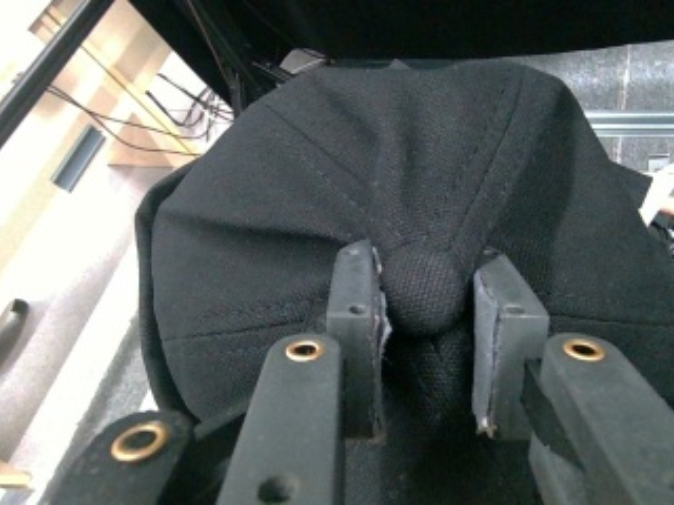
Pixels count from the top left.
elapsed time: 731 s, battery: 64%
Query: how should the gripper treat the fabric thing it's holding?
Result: grip it gently and lift slowly so the fabric doesn't slip or snag.
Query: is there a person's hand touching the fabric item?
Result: no, there's no hand in view, just the gripper.
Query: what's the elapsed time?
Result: 731 s
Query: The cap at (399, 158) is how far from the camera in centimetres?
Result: Roughly 10.4 cm.
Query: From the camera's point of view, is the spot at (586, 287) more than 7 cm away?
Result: Yep.
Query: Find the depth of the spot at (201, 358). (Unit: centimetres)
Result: Roughly 10.9 cm.
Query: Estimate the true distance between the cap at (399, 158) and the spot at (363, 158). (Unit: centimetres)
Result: Roughly 1.1 cm.
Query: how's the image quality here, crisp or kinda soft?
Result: a bit soft and grainy
